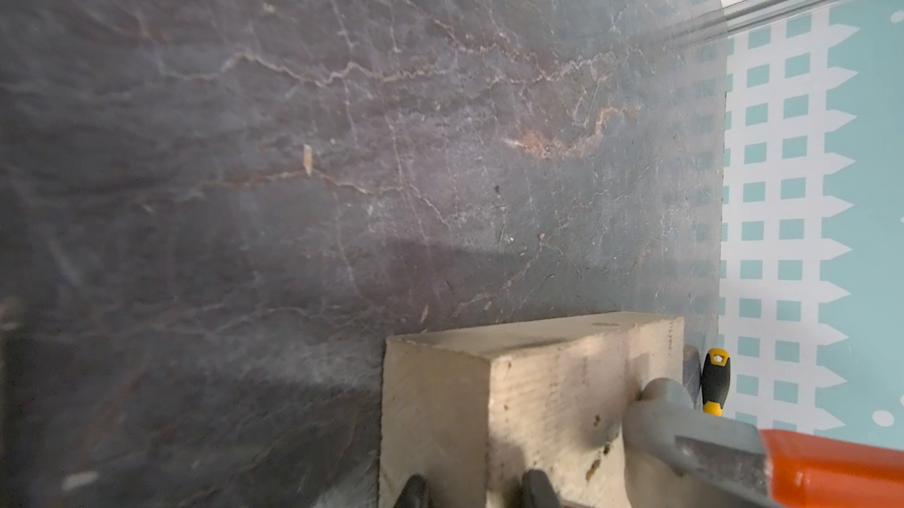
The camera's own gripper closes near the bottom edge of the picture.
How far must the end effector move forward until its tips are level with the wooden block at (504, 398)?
0.006 meters.
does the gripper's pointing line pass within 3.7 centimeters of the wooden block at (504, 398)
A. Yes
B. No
A
